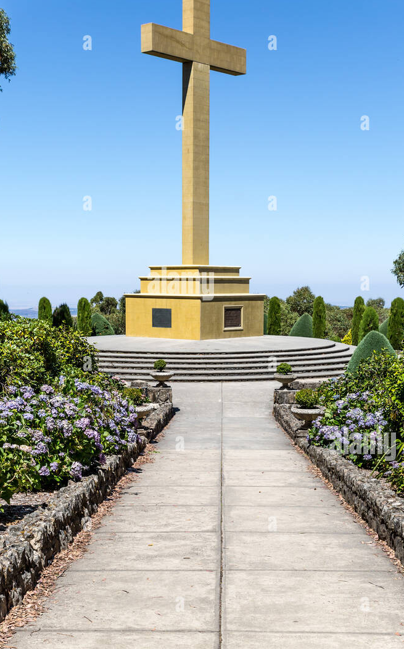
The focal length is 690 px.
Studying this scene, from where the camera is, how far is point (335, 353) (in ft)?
93.9

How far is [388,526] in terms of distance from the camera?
7450 mm

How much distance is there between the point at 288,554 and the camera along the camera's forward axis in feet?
23.1

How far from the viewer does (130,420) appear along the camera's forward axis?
1154 centimetres

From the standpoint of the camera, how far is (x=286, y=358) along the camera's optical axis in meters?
26.0

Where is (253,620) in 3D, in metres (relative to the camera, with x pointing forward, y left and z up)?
(5.44, -0.40, -2.32)

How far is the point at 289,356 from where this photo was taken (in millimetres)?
26249

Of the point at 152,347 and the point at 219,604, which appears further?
the point at 152,347

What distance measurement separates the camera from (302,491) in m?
9.83

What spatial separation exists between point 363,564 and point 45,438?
395 cm

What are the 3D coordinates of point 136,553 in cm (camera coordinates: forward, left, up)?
(707, 68, -234)

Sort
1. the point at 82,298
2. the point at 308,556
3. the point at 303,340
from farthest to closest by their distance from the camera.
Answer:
the point at 82,298 → the point at 303,340 → the point at 308,556

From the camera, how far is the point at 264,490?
9.79m

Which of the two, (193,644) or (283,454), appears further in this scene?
(283,454)

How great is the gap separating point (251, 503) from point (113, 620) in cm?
386

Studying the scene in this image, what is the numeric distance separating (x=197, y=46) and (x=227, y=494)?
2338cm

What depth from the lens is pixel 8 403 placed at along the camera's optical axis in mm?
8347

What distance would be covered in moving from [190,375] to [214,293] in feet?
22.5

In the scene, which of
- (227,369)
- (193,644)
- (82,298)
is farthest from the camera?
(82,298)

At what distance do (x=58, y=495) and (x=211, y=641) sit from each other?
337cm

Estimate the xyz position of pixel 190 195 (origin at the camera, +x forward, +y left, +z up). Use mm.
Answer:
(28303, 485, 5301)

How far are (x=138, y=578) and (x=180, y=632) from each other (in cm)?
120

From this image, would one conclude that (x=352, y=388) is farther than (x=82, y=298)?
No
